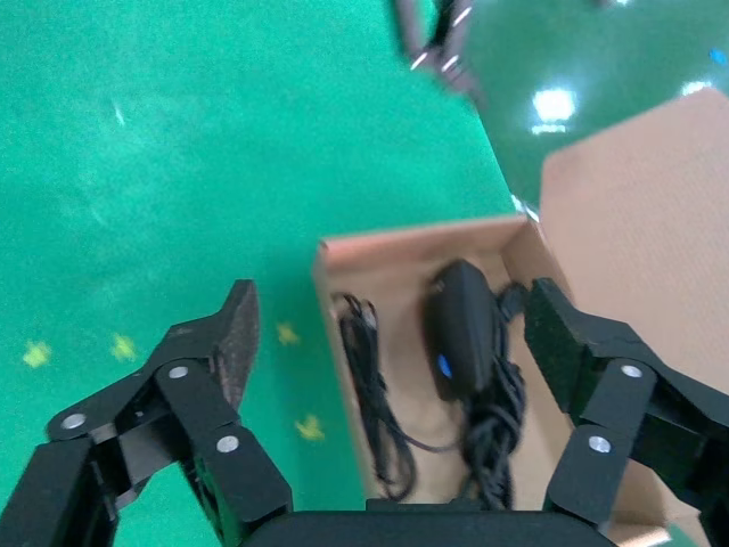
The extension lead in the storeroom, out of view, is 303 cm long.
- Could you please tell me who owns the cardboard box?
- I'm sorry, but I can't tell who owns the box from a photo.
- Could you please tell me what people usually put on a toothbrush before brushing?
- Toothpaste.
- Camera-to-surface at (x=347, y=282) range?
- 0.375 metres
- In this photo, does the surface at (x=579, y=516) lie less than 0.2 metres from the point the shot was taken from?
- yes
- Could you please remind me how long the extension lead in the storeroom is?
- It is 303 cm long.
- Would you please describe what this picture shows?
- Black gripper fingers are over a green surface and an open cardboard box that holds a black mouse and bundled black cables.
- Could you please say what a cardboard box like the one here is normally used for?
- It is normally used for storing, packing or shipping things.
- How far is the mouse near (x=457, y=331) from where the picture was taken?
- 0.349 metres
